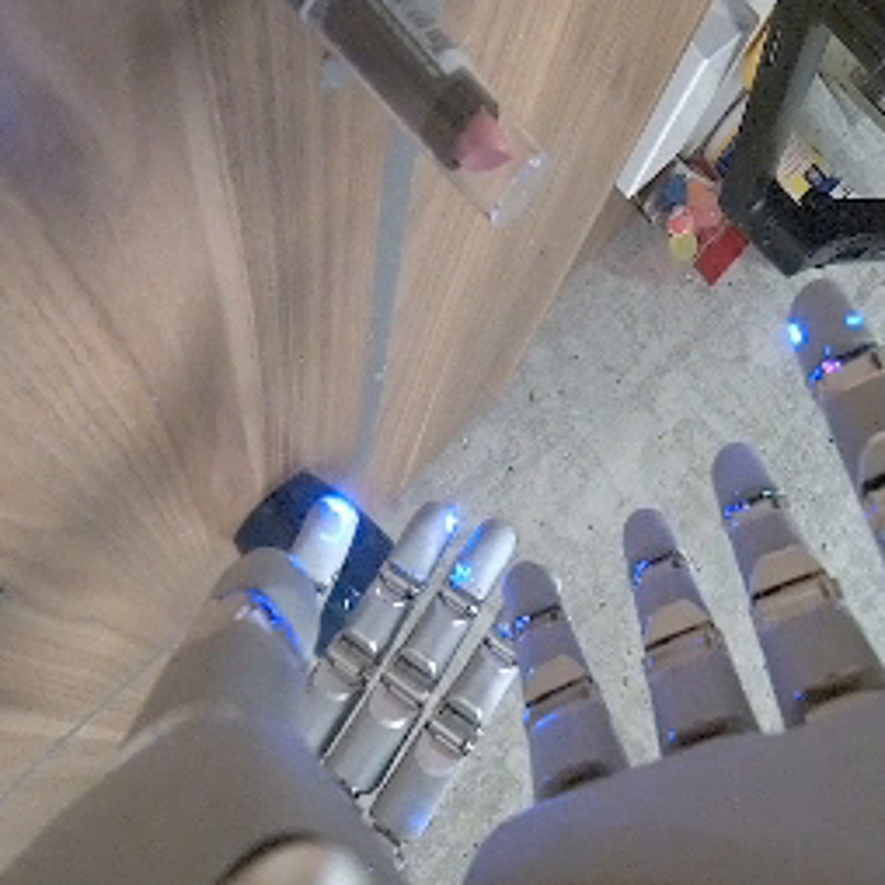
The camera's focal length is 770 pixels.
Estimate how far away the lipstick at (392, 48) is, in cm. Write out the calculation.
Real size ≈ 2.1 cm
Edge pixels: (360, 79), (434, 10)
Size in the image = √((434 - 360)² + (79 - 10)²) = 101 px
Distance from the camera = focal length · real size / size in the image = 770 · 2.1 / 101 = 16.0 cm
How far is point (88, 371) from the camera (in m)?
0.224
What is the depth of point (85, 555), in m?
0.315
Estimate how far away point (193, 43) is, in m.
0.168
